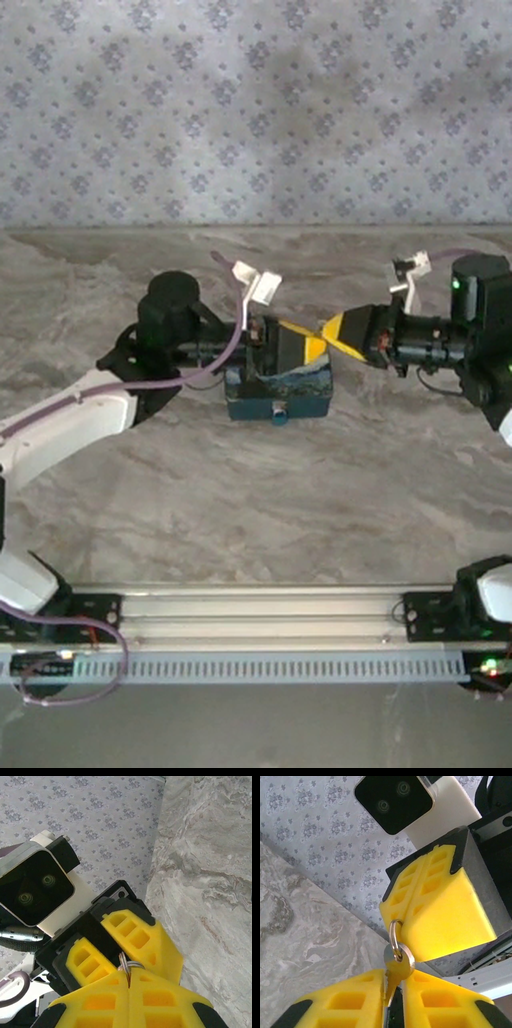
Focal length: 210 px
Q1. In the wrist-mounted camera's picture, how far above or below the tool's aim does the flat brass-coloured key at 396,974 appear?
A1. Jog 9 mm up.

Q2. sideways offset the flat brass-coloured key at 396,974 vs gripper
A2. Close to 1 mm right.

